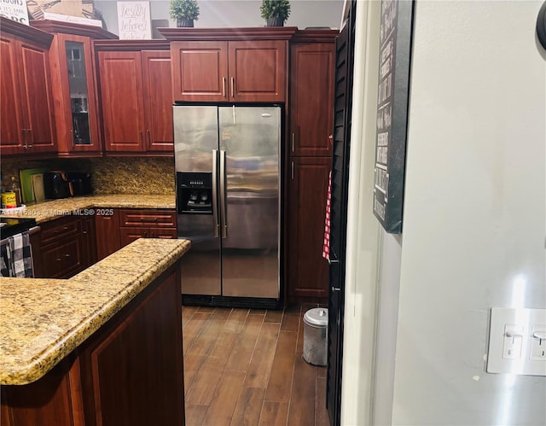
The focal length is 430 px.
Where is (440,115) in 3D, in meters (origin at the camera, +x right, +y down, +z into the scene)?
(0.30, -0.17, 0.77)

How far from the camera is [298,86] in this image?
3539 mm

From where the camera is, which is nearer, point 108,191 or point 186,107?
point 186,107

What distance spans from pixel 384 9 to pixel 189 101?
9.23 ft

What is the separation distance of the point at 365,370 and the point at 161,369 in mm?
814

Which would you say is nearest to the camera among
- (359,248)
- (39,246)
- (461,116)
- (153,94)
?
(461,116)

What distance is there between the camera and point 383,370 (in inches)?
41.2

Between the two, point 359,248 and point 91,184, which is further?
point 91,184

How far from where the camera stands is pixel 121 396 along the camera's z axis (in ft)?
4.25

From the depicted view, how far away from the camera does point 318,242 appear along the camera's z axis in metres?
3.76

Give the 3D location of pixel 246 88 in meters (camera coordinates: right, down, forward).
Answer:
(-0.22, -1.01, 3.49)

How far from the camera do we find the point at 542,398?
2.76 ft

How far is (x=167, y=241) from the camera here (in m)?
1.77

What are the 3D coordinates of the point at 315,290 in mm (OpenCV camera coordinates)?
(375, 690, 3828)

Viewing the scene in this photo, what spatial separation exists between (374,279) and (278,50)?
8.94ft

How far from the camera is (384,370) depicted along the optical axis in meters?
1.03

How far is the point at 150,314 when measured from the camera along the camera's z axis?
4.96 ft

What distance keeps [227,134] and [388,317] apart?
2694 millimetres

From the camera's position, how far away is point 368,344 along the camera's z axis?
1182mm

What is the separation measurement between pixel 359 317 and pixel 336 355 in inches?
31.3

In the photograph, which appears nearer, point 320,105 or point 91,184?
point 320,105

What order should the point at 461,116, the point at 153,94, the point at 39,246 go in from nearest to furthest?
1. the point at 461,116
2. the point at 39,246
3. the point at 153,94

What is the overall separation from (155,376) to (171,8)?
3.02 meters
